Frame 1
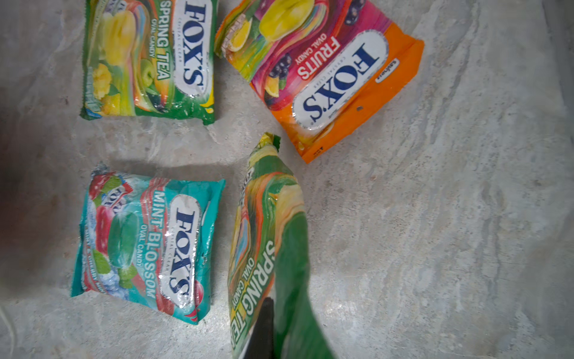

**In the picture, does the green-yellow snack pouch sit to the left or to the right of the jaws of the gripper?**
Left.

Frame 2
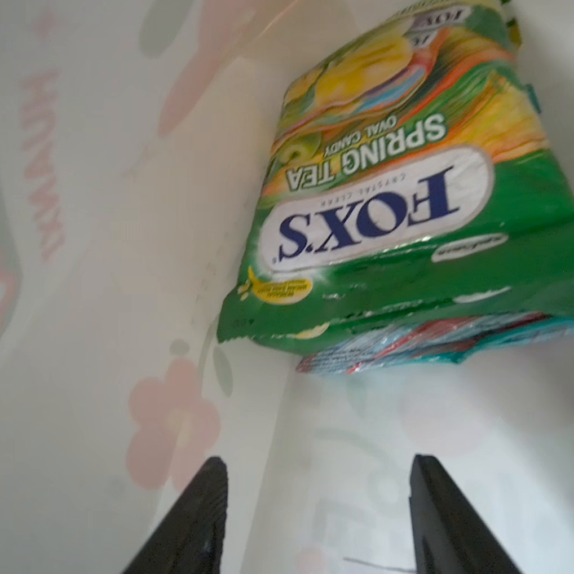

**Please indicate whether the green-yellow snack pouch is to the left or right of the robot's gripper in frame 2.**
Right.

